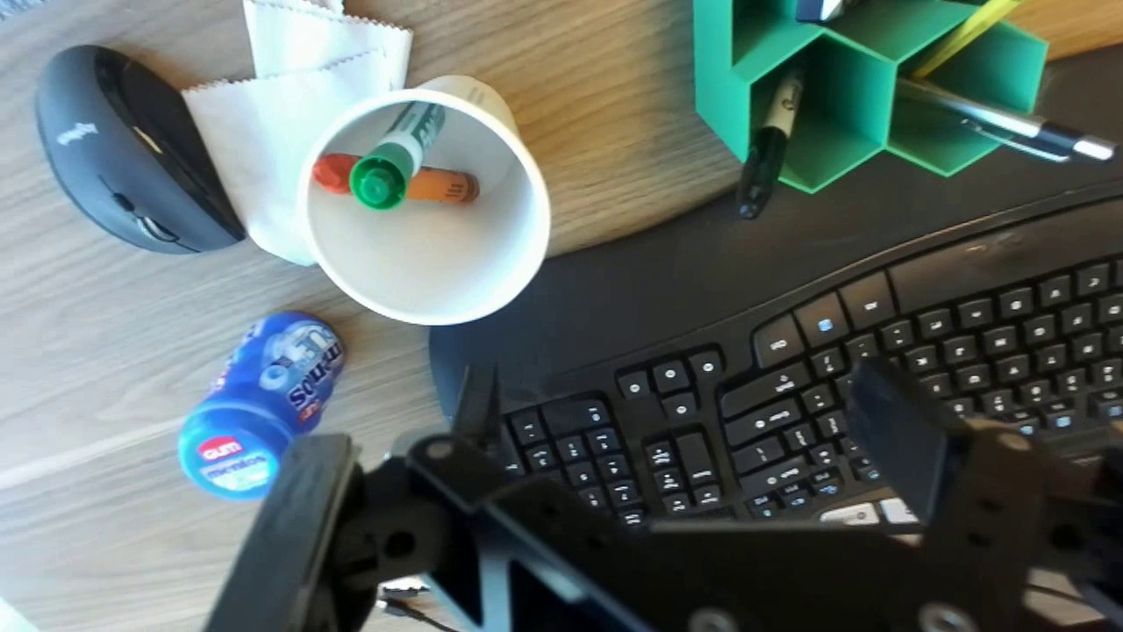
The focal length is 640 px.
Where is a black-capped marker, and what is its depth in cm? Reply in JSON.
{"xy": [771, 145], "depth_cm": 23.5}
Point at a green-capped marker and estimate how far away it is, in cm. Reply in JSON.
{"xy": [408, 148], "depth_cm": 22.5}
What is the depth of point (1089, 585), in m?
0.11
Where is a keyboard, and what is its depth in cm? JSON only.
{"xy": [790, 345], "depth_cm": 33.9}
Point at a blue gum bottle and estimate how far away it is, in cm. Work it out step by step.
Position in the image: (264, 398)
Opposite edges: (204, 489), (322, 321)
Apparent span = sqrt((322 - 204)**2 + (489 - 321)**2) = 205 px
Actual span ~ 10.4 cm
Depth = focal length * actual span / apparent span = 640 * 10.4 / 205 = 32.5 cm
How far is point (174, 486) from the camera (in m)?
0.45
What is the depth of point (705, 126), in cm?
32.4
